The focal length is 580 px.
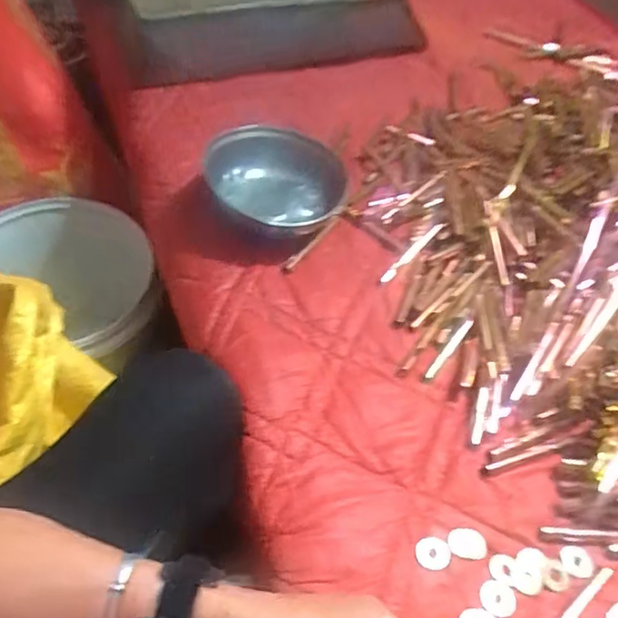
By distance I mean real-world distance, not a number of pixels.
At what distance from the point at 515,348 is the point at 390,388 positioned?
0.117 meters

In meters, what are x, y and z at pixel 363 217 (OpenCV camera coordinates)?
(0.056, -0.094, 0.611)

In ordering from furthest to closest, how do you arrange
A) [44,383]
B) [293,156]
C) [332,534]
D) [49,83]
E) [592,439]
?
1. [49,83]
2. [293,156]
3. [44,383]
4. [592,439]
5. [332,534]

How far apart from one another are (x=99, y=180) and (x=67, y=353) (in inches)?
17.25

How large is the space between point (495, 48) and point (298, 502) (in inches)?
29.60

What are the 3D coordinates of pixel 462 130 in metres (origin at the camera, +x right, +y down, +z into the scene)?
(0.193, -0.224, 0.756)

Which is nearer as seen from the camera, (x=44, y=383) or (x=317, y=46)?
(x=44, y=383)

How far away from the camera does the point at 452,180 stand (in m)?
0.638

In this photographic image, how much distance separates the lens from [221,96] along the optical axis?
803 millimetres

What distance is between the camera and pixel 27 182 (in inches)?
33.44

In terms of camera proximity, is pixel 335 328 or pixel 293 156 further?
pixel 293 156

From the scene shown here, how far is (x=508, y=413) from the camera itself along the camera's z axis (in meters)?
0.487

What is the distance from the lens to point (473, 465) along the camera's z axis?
0.457 meters

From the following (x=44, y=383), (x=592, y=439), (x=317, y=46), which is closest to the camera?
(x=592, y=439)

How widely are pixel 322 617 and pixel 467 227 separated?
41.0 cm

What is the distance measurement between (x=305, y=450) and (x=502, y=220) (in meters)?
0.318

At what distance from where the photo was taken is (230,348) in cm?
50.1

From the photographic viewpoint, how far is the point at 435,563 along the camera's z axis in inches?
15.94

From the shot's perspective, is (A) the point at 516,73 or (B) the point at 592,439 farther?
(A) the point at 516,73

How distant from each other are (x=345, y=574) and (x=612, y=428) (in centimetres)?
24.2

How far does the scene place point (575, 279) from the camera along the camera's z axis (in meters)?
0.575

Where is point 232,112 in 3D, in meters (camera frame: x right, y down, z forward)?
(-0.107, -0.272, 0.830)

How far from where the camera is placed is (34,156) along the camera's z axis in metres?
0.882
